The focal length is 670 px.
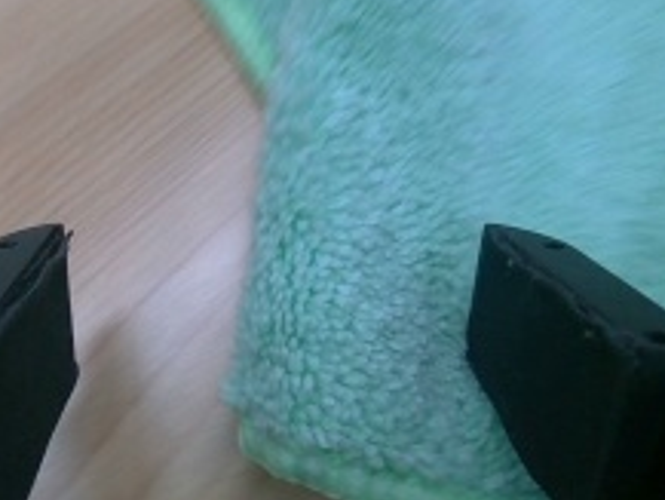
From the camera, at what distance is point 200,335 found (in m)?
0.12

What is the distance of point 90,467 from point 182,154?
6.1cm

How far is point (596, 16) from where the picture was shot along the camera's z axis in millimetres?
130

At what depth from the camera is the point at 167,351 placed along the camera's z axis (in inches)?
4.55

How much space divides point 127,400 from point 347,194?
5.2 cm

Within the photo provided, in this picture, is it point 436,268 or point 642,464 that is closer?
point 642,464

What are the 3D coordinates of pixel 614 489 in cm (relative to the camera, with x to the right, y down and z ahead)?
(2.9, 2.5, 7.3)

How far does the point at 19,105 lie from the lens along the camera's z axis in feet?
0.42

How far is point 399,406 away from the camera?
0.09m

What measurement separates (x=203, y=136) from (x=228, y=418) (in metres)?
0.06

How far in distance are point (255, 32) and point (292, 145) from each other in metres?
0.04

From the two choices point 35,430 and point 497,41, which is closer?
point 35,430

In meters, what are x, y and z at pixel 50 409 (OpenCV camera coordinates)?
(-0.038, 0.022, 0.084)

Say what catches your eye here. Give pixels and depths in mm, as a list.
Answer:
- towel (528,145): 118 mm

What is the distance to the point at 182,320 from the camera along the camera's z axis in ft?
0.39

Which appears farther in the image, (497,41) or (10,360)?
(497,41)

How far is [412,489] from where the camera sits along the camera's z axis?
89 mm

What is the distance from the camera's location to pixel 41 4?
138 millimetres
